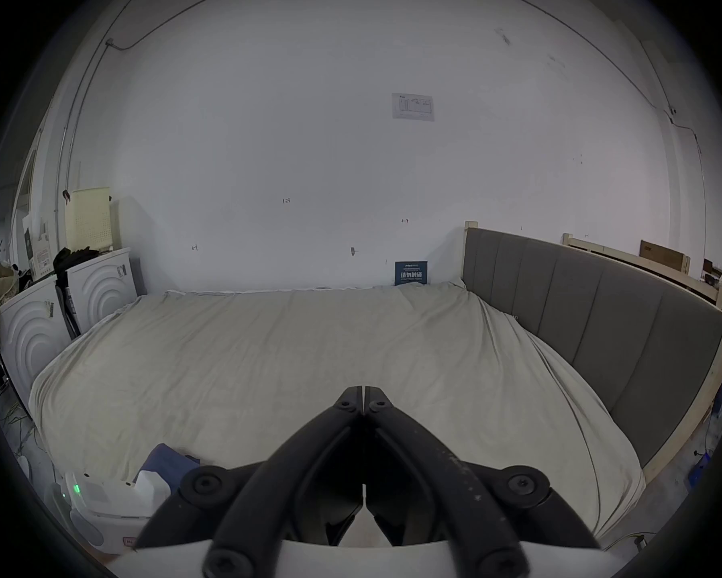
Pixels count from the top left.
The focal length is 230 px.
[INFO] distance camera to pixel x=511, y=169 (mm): 1017
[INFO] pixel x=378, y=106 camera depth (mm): 933
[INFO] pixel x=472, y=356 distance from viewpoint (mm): 524
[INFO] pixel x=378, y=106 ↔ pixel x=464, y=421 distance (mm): 1329
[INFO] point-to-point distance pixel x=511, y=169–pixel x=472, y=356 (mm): 1158
